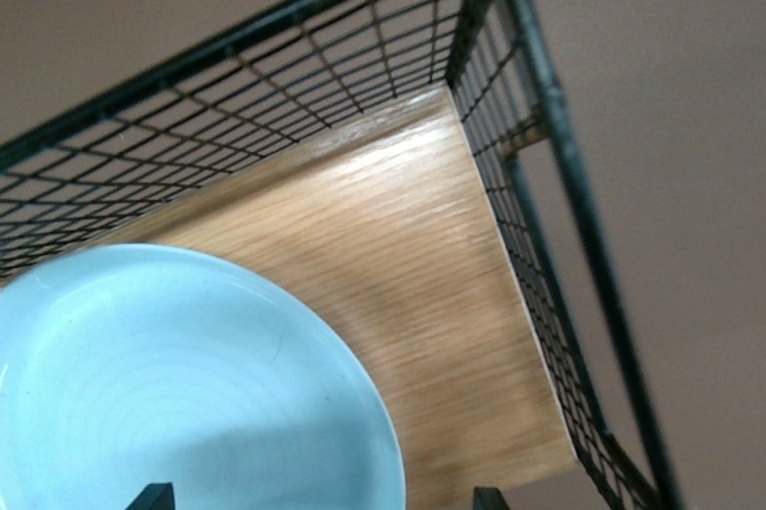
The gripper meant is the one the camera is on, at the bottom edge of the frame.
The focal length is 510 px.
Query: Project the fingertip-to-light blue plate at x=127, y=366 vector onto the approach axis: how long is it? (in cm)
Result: 4.4 centimeters
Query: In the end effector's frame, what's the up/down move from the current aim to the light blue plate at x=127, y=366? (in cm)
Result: 3.5 centimeters up
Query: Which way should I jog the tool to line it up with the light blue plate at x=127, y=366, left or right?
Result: left
